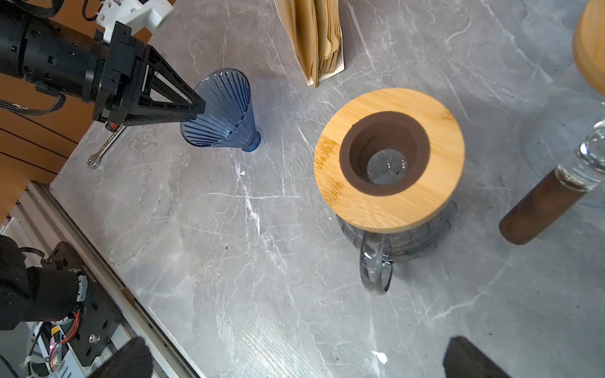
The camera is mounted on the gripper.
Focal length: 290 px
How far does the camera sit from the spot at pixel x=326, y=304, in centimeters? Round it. About 29 centimetres.
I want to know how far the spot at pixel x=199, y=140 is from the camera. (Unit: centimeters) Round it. The spot at pixel x=199, y=140 sits about 33 centimetres away.
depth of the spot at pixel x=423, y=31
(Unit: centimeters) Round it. The spot at pixel x=423, y=31 sits about 35 centimetres away.
